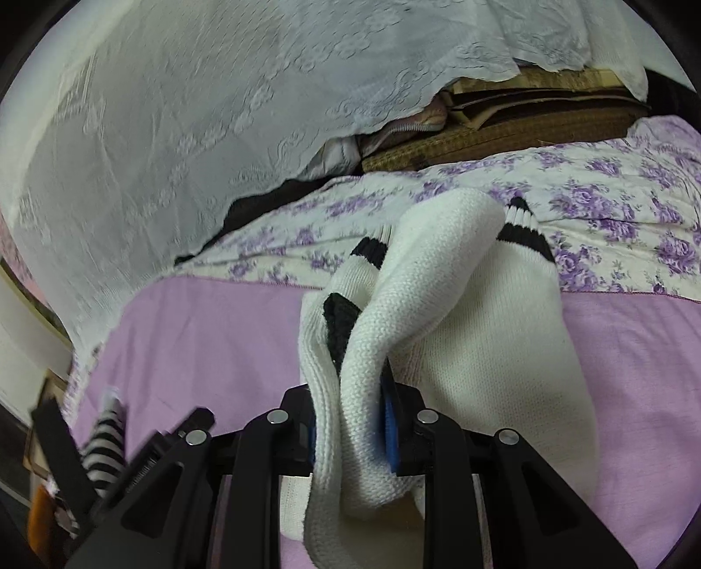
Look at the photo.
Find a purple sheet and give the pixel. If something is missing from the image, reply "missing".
210,333
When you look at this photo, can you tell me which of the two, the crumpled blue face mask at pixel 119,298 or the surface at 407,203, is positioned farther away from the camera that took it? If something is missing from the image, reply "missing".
missing
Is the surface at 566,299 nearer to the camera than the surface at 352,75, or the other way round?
The closer one is the surface at 566,299.
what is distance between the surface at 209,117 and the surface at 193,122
About 35 mm apart.
